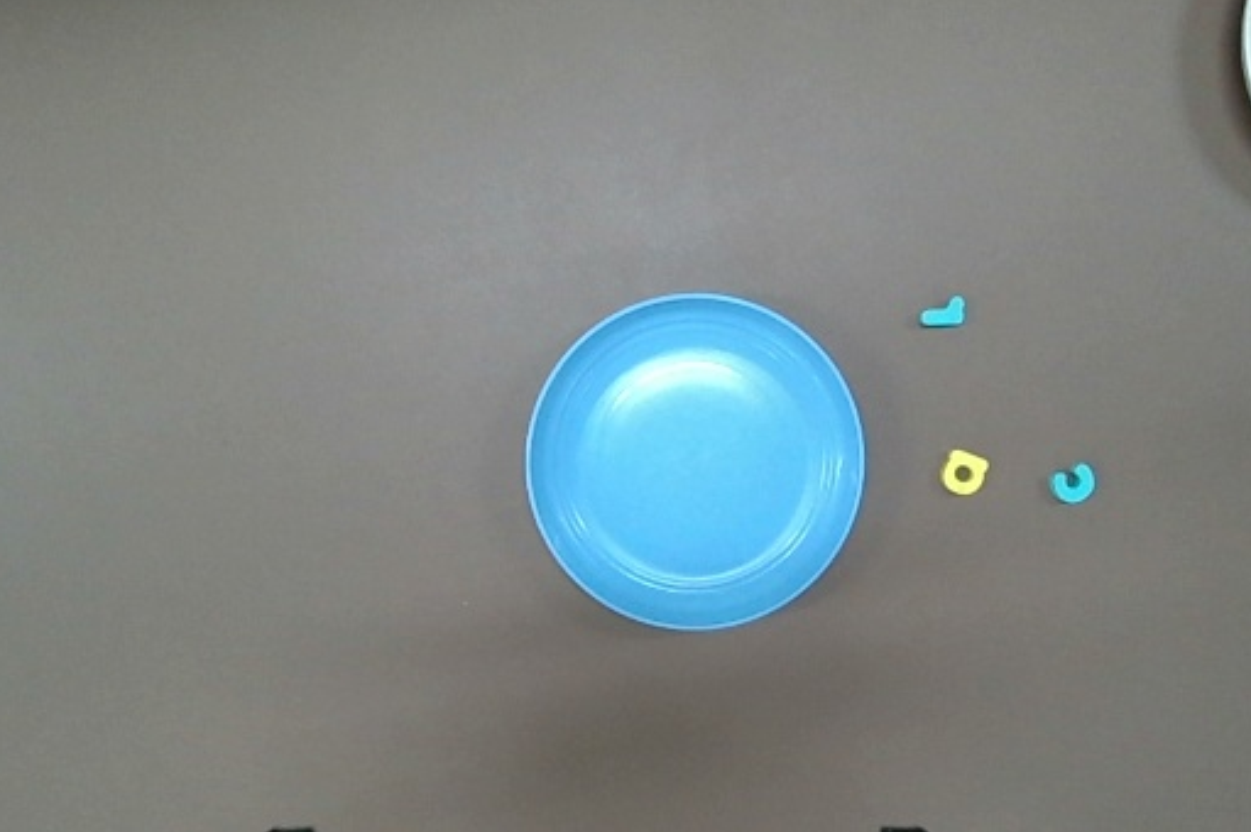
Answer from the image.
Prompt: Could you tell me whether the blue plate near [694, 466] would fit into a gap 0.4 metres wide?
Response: yep

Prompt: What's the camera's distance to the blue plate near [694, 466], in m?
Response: 0.572

